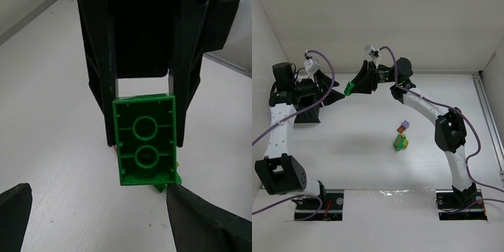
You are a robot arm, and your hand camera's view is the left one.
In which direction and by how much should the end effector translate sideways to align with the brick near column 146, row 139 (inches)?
1.0 in right
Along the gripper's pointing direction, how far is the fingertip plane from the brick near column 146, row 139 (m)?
0.016 m
